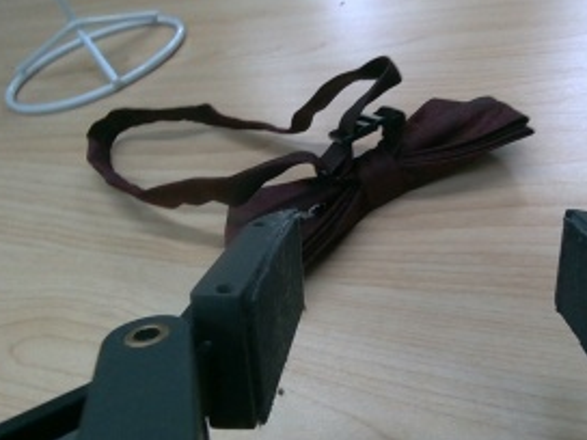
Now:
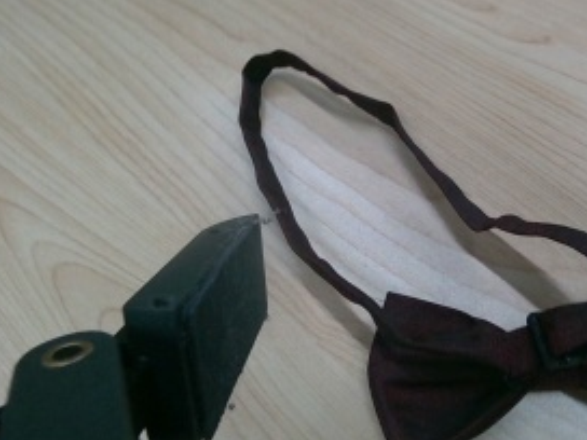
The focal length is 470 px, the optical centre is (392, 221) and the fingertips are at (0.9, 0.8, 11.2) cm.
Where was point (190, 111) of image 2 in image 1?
[51, 185]
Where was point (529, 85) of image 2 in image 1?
[318, 67]
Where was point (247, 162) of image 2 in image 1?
[103, 190]
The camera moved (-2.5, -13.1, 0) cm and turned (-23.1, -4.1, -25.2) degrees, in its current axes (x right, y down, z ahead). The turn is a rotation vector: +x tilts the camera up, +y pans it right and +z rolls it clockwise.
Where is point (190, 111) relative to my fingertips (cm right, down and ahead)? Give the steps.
Same point in image 1: (51, 185)
Lens distortion: small
With the camera's turn undone = (51, 185) rotated by (23.1, 4.1, 25.2) degrees = (139, -175)
Shift in y = -175 - 111 = -286 px
Pixels from centre = -175 - 221 = -396 px
Depth = (focal length * move down - pixels from centre * move ahead) / shift = (470 * (-13.1) - (-396) * 0) / (-286) = (-6157 - 0) / (-286) = -6157 / (-286) = 21.5 cm
Right of the camera = (x - centre x) * depth / focal length = (190 - 392) * 21.5 / 470 = -9.2 cm
Down from the camera = (y - centre y) * depth / focal length = (111 - 221) * 21.5 / 470 = -5.0 cm
Offset = (right, down, depth) - fingertips = (-9.2, -5.0, 21.5) - (0.9, 0.8, 11.2) = (-10.1, -5.8, 10.3) cm
Between the fingers? no
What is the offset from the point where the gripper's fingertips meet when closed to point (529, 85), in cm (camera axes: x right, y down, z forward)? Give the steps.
Same point in image 1: (318, 67)
Lens distortion: small
With the camera's turn undone = (318, 67) rotated by (23.1, 4.1, 25.2) degrees = (477, -199)
Shift in y = -199 - 85 = -284 px
Pixels from centre = -199 - 221 = -420 px
Depth = (focal length * move down - pixels from centre * move ahead) / shift = (470 * (-13.1) - (-420) * 0) / (-284) = (-6157 - 0) / (-284) = -6157 / (-284) = 21.7 cm
Right of the camera = (x - centre x) * depth / focal length = (529 - 392) * 21.7 / 470 = 6.3 cm
Down from the camera = (y - centre y) * depth / focal length = (85 - 221) * 21.7 / 470 = -6.3 cm
Offset = (right, down, depth) - fingertips = (6.3, -6.3, 21.7) - (0.9, 0.8, 11.2) = (5.4, -7.1, 10.5) cm
Between the fingers? no
